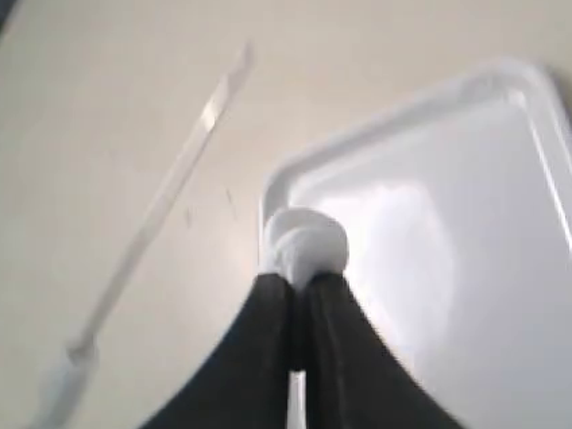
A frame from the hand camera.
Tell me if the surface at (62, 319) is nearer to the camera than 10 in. No
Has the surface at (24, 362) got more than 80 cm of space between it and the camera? No
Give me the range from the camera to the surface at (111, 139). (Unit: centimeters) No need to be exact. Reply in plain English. The surface at (111, 139) is at a depth of 62 cm.
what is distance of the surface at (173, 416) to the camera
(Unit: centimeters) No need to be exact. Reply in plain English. The surface at (173, 416) sits 8 cm from the camera.
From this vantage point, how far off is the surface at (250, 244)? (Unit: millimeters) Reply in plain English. Relative to the camera, the surface at (250, 244) sits at a depth of 442 mm.
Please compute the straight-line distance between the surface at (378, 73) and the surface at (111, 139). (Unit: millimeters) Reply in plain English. The surface at (378, 73) and the surface at (111, 139) are 305 mm apart.
